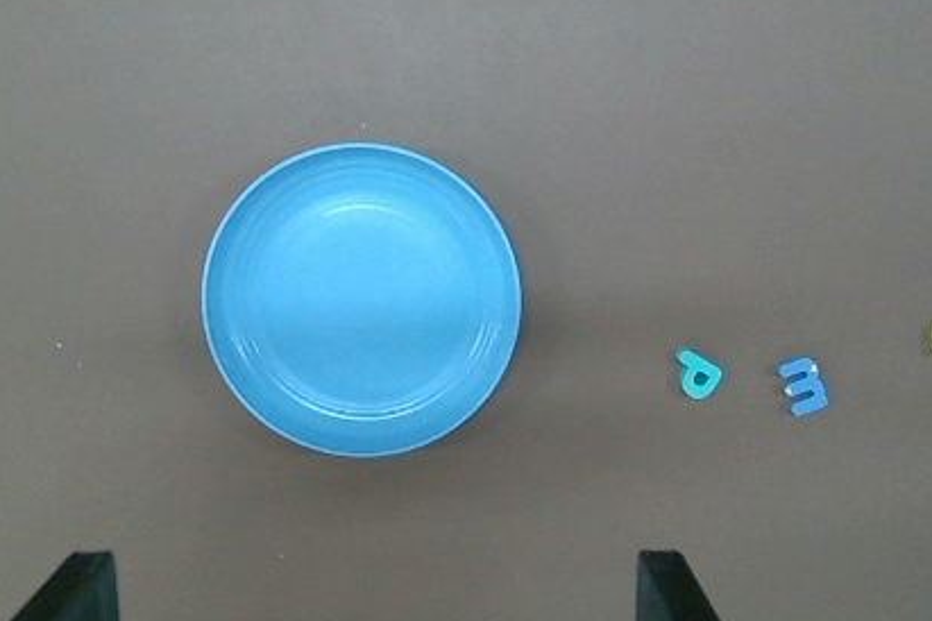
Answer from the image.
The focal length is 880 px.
1. Determine whether the blue plate located at (361,279) is narrower than 50 centimeters. (Y/N)
Y
